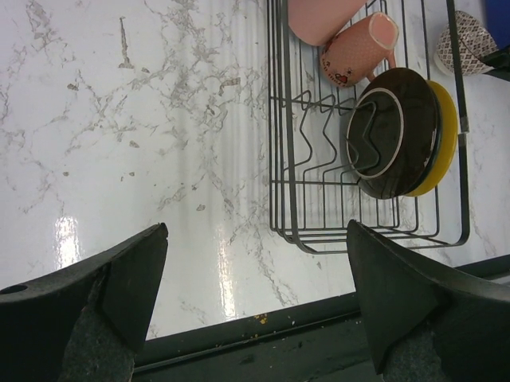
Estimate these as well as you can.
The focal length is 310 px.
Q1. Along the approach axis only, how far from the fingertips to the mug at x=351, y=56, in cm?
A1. 29.7 cm

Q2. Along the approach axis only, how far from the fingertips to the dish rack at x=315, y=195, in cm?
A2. 19.1 cm

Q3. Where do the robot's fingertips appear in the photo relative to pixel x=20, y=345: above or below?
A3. above

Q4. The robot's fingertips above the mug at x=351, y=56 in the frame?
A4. nope

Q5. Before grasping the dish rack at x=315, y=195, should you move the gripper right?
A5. yep

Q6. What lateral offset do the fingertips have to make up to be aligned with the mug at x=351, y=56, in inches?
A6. 4.6 in right

